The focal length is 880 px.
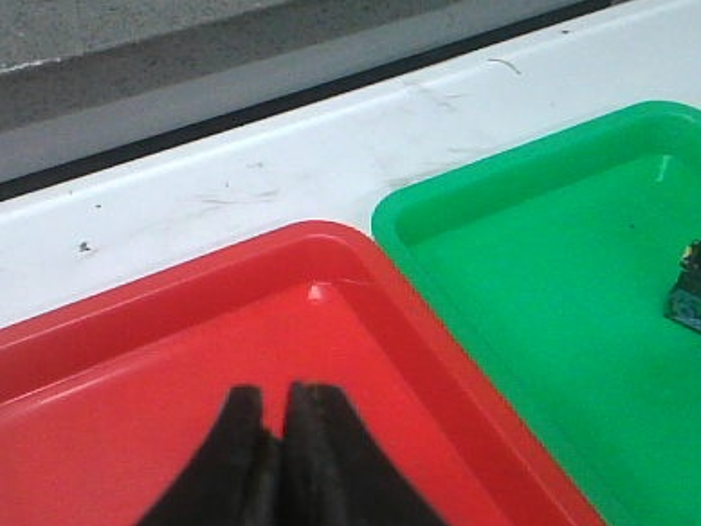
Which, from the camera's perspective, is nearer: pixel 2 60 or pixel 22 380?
pixel 22 380

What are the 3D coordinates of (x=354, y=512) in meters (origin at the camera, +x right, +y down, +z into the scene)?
(0.000, 0.024, 0.086)

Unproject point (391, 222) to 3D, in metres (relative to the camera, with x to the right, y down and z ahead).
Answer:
(0.024, -0.024, 0.519)

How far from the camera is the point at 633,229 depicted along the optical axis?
56.6 centimetres

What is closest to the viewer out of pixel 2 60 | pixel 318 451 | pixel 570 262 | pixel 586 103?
pixel 318 451

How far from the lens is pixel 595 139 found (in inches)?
22.99

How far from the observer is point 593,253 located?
21.61 inches

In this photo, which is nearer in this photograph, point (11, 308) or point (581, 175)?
point (11, 308)

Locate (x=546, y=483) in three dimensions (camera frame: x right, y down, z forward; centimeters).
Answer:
(8.8, 10.0, 41.0)

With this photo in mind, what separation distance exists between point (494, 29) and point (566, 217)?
20.6 cm

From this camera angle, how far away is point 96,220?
542 mm

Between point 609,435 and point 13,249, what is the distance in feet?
1.156

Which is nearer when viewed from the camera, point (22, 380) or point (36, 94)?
point (22, 380)

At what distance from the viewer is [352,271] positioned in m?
0.501

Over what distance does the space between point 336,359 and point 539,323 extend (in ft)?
0.390

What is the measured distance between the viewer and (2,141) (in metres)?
0.525

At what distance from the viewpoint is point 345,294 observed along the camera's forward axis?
1.662ft

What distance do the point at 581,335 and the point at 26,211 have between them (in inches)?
13.43

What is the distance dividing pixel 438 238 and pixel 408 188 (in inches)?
1.47

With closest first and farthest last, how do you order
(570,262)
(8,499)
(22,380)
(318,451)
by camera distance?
1. (318,451)
2. (8,499)
3. (22,380)
4. (570,262)

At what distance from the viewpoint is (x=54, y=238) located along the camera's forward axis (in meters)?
0.529

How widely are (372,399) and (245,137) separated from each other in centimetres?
22.7

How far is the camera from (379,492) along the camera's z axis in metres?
0.091
